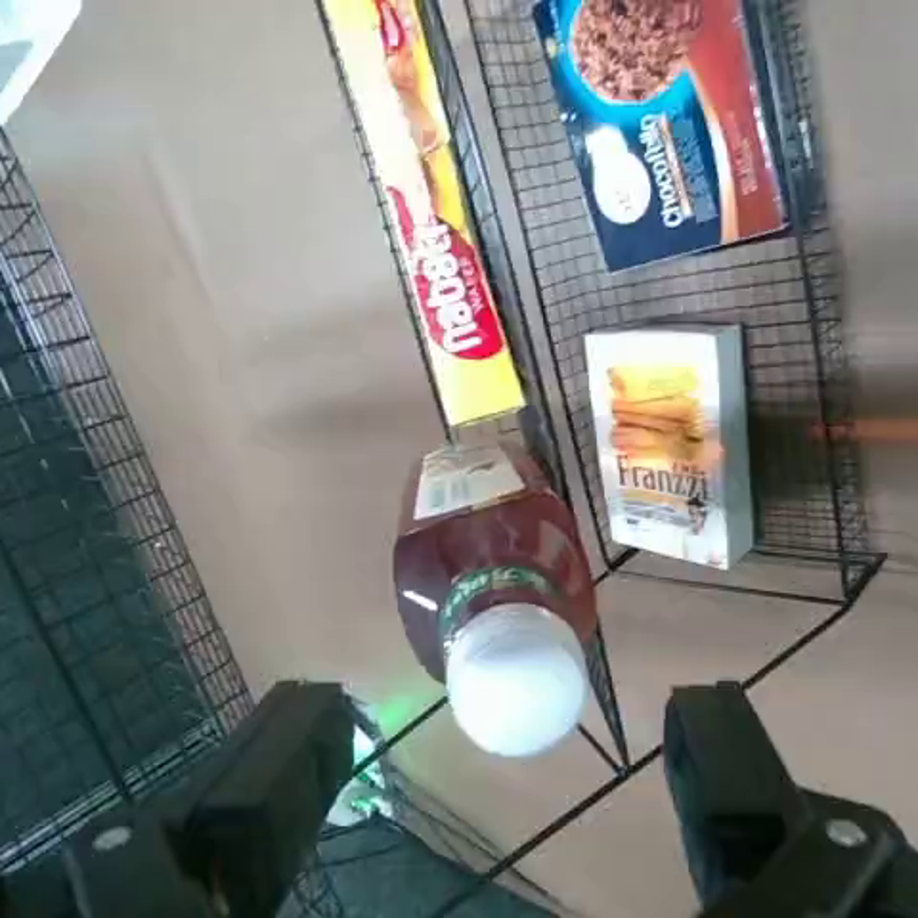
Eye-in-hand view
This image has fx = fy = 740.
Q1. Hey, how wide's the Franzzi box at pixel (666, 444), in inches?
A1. My estimate is 4.1 in.

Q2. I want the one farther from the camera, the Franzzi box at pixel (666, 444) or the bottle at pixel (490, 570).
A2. It would be the Franzzi box.

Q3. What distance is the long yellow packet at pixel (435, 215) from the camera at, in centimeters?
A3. It's 31.0 cm away.

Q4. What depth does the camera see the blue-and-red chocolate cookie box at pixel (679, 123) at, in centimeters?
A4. 38.5 cm or so.

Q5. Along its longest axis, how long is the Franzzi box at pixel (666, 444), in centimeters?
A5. I'd put the Franzzi box at pixel (666, 444) at 16.1 cm.

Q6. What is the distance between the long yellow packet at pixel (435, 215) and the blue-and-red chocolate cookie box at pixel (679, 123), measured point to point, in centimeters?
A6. Looks like 15.6 cm.

